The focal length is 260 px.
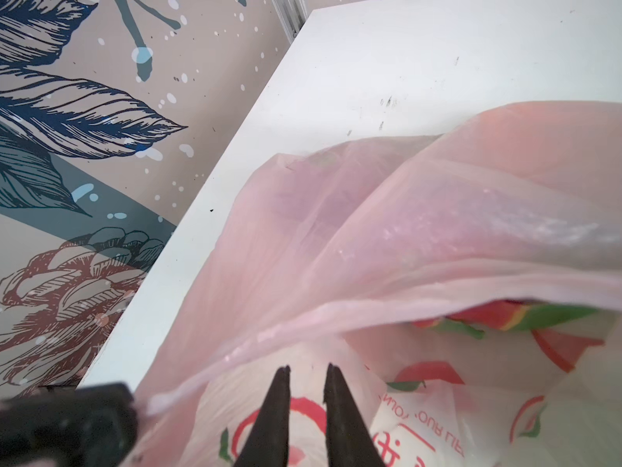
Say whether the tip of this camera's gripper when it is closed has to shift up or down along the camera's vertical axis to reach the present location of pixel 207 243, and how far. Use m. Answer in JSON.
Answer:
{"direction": "up", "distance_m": 0.036}

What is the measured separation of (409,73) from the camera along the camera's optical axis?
342 millimetres

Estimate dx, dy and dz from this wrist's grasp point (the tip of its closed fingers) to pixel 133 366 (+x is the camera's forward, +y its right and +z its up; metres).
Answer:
(0.223, -0.213, -0.102)

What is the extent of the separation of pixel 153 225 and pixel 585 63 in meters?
0.58

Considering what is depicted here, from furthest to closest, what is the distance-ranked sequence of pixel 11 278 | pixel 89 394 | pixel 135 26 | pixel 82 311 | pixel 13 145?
pixel 82 311
pixel 135 26
pixel 11 278
pixel 13 145
pixel 89 394

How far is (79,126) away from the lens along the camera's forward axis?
0.33m

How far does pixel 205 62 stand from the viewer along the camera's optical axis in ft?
1.42

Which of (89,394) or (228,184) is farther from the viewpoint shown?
(228,184)

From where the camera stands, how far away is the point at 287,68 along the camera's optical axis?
45.7 cm

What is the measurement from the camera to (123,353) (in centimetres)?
33.2

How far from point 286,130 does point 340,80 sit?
10.7 centimetres

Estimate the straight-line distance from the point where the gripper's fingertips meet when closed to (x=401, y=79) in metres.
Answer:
0.36

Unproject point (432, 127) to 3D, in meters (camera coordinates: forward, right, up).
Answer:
(0.295, 0.137, 0.112)

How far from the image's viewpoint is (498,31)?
0.32 metres

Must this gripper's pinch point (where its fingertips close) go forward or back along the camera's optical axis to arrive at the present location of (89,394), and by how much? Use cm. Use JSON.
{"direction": "back", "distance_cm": 2.8}

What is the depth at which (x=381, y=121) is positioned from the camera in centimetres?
32.7

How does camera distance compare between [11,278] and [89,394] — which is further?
[11,278]

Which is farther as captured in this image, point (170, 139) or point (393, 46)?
point (170, 139)

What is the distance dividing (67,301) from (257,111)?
1.264 ft

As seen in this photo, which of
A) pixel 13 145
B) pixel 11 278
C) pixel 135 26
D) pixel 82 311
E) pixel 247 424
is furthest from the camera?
pixel 82 311

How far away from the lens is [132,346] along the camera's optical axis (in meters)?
0.33

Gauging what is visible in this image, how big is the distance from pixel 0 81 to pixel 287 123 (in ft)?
1.04

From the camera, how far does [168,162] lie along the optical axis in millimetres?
430

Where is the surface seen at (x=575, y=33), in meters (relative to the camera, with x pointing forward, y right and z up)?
(0.276, 0.278, 0.197)

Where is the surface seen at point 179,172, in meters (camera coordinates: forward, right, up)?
(0.448, -0.228, 0.099)

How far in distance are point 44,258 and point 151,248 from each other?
13.1 centimetres

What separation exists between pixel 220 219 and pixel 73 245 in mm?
203
